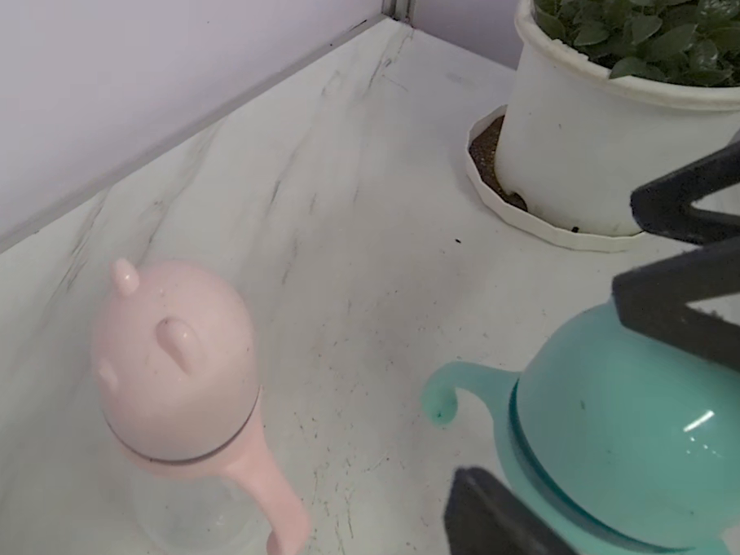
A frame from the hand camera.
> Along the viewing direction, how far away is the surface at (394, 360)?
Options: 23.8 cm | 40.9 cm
40.9 cm
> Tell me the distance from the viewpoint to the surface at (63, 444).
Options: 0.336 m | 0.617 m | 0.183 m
0.336 m
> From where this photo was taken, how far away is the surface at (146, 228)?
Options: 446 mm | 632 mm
446 mm
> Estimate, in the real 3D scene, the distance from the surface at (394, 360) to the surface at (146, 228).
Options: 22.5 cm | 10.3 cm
22.5 cm
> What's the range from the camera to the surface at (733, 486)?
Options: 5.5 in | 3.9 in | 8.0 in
8.0 in
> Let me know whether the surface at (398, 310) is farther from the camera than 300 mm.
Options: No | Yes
Yes
